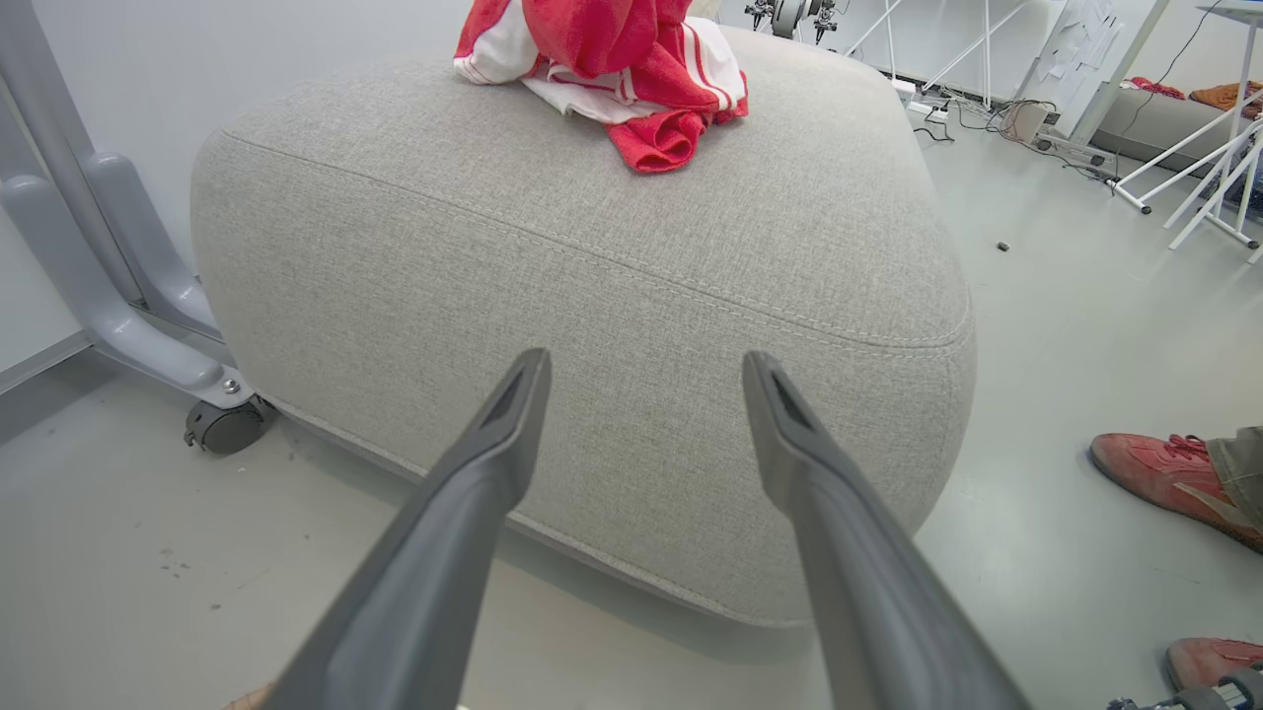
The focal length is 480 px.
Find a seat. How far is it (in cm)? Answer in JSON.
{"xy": [591, 297], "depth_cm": 24.3}
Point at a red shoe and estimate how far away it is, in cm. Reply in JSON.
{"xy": [1164, 473], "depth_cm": 61.3}
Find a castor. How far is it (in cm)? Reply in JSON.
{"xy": [218, 425], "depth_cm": 44.4}
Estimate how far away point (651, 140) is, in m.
0.282
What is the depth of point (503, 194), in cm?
26.1
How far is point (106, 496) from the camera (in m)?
0.408
